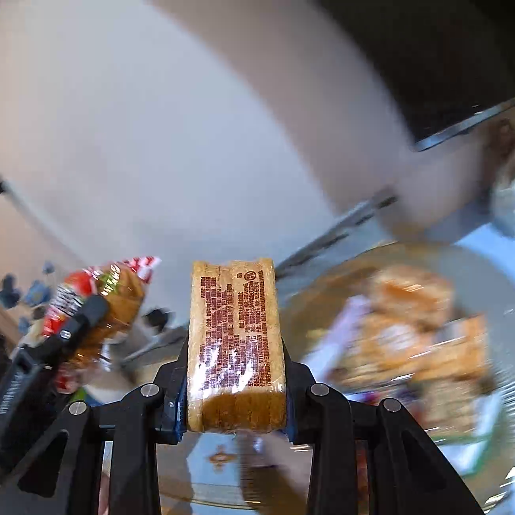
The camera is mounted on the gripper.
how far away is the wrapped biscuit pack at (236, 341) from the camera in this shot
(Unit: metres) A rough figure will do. 0.08
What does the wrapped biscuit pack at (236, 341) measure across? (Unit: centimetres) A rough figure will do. 3
